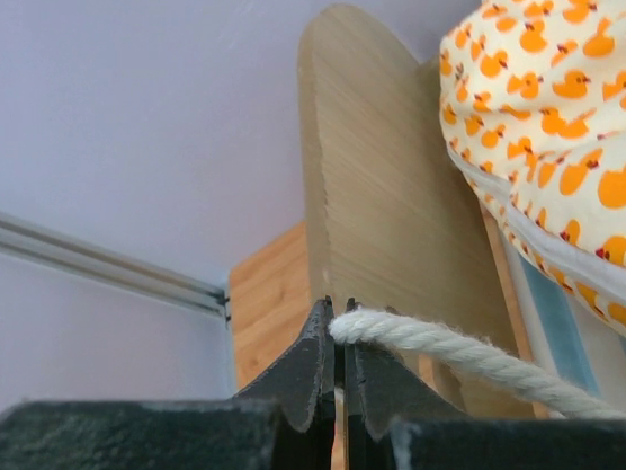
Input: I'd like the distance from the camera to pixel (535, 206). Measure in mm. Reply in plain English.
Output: Measured from the camera, pixel (535, 206) is 227 millimeters away.
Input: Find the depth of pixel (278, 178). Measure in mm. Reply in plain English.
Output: Along the camera's viewing axis, pixel (278, 178) is 572 millimeters out.
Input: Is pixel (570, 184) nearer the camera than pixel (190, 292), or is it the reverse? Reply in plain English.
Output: In this photo, of pixel (570, 184) and pixel (190, 292), the one closer to the camera is pixel (570, 184).
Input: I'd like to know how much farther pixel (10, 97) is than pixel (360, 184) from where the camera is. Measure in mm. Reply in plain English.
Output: Subtracting the depth of pixel (360, 184) from that of pixel (10, 97) gives 197 millimeters.
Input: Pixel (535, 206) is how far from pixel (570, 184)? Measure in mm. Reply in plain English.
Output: As the crow flies, pixel (570, 184) to pixel (535, 206) is 20 millimeters.
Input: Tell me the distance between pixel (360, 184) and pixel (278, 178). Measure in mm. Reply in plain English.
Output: Pixel (360, 184) and pixel (278, 178) are 331 millimeters apart.
